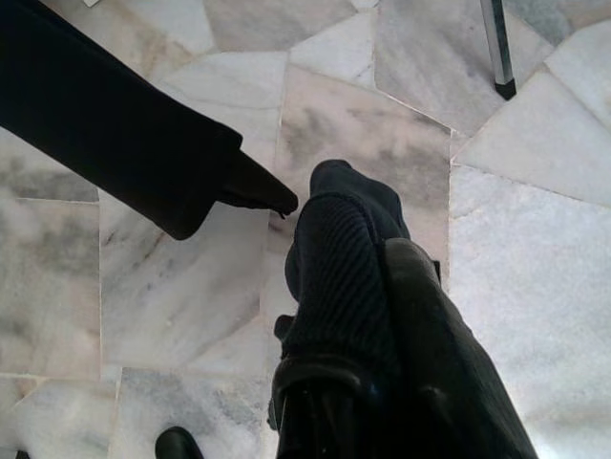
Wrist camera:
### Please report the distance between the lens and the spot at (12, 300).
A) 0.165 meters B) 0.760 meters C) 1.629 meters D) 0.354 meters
B) 0.760 meters

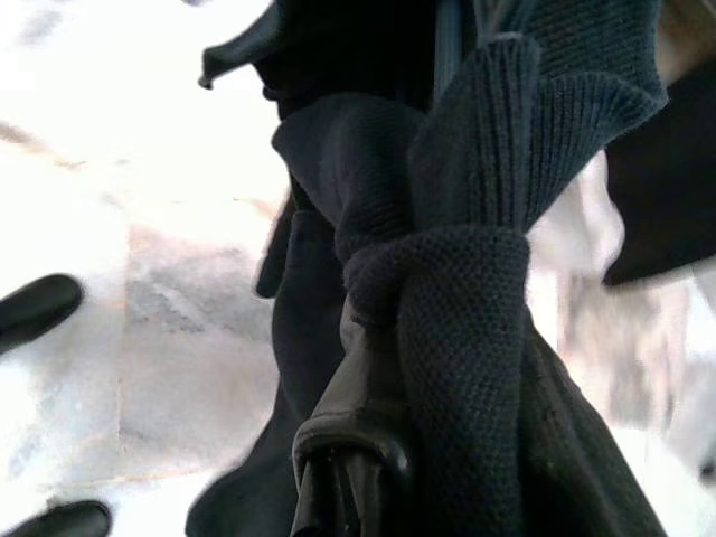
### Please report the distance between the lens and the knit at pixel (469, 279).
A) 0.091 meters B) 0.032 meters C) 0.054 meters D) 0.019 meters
C) 0.054 meters

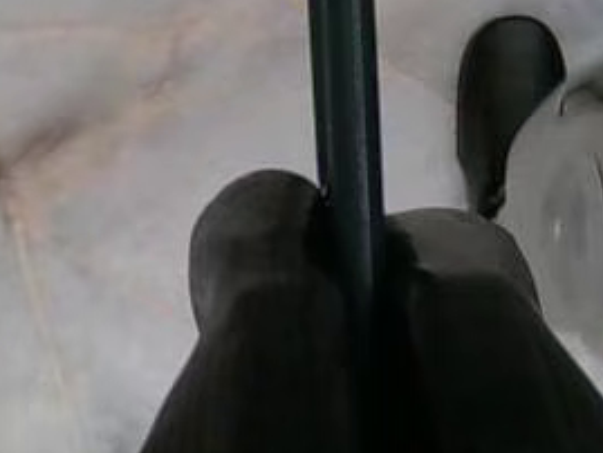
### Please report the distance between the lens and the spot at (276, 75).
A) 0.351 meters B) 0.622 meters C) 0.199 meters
B) 0.622 meters

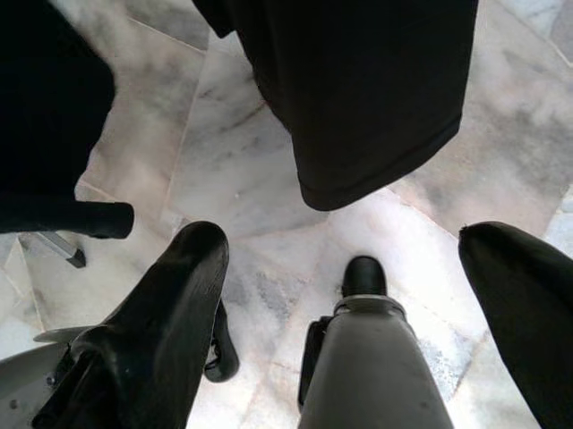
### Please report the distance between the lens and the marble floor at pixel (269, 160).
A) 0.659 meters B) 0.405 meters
A) 0.659 meters

